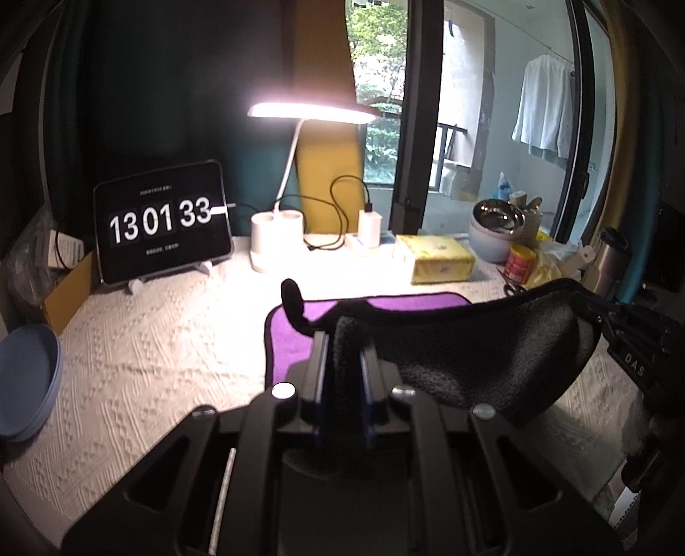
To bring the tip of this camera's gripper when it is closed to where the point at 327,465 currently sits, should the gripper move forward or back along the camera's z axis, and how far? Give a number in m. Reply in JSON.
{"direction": "back", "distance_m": 0.032}

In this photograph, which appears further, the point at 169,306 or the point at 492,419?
the point at 169,306

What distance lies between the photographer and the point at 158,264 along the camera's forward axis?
0.358m

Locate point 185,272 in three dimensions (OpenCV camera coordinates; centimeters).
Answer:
(-26.5, -0.8, 39.3)

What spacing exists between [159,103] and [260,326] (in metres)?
0.425

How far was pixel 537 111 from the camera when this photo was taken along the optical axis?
3.826 ft

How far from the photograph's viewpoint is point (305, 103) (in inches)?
9.22

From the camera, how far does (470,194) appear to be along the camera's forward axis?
84.70 inches

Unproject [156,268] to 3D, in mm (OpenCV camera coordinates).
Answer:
(-303, -13, 356)

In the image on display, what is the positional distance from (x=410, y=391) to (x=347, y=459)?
0.187ft

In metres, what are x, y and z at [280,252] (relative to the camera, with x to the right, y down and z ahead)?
(-0.102, -0.042, 0.441)

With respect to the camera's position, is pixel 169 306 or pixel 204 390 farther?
pixel 169 306

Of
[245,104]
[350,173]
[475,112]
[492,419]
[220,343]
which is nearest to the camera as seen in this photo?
[492,419]

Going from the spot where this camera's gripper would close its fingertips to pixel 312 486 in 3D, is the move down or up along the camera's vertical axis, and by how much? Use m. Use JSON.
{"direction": "down", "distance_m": 0.127}

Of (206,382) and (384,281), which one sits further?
(384,281)

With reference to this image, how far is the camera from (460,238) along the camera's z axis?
0.575 metres

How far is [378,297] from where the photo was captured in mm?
373

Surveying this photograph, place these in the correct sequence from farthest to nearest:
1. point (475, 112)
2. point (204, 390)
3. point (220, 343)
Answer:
point (475, 112) → point (220, 343) → point (204, 390)

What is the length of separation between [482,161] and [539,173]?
0.572 meters

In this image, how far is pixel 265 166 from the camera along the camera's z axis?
41.6 cm

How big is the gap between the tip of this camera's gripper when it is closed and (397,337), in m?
0.031

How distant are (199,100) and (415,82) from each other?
1.558 feet

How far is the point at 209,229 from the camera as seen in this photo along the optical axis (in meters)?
0.405

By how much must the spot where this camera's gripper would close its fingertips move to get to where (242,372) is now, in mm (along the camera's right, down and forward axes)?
(-101, 65, 117)

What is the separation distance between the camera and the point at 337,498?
0.483ft

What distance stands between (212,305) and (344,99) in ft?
1.218

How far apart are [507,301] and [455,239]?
46.5cm
